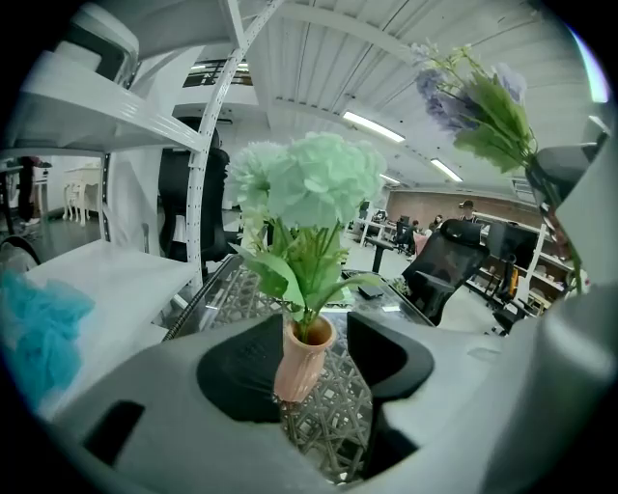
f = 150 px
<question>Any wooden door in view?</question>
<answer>No.</answer>
